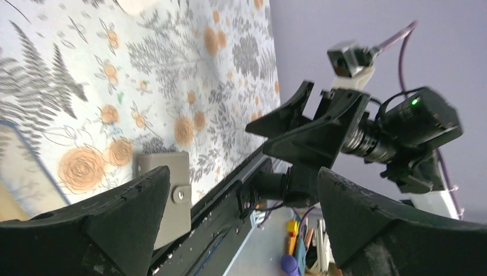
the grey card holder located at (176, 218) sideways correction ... 8.1 centimeters to the left
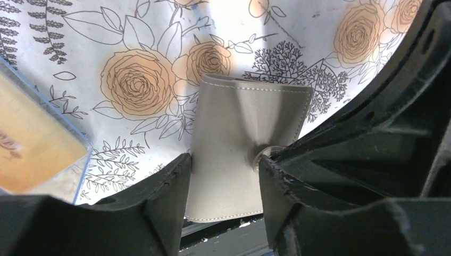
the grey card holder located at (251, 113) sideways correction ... 1.7 centimeters to the right
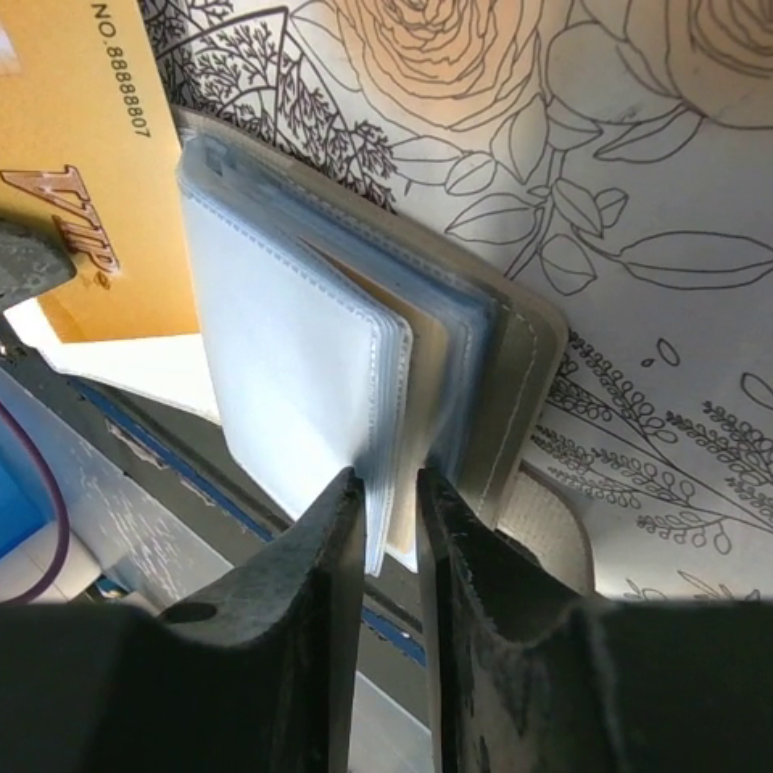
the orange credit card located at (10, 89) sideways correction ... 6.9 centimeters to the left
